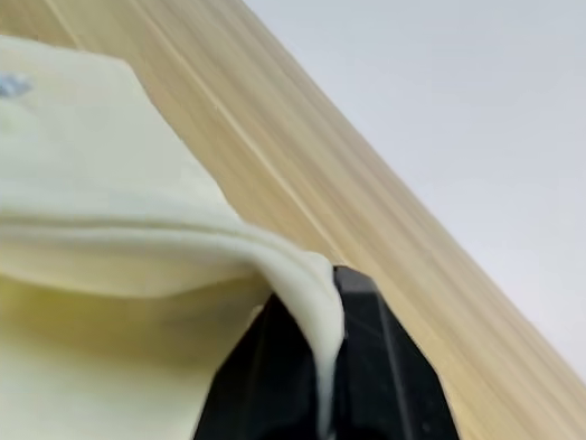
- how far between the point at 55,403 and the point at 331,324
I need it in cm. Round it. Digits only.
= 17
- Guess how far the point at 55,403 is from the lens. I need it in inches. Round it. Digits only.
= 6
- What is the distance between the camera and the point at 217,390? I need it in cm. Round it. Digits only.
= 6
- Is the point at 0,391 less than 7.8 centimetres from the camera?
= No.
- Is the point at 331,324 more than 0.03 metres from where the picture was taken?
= Yes.
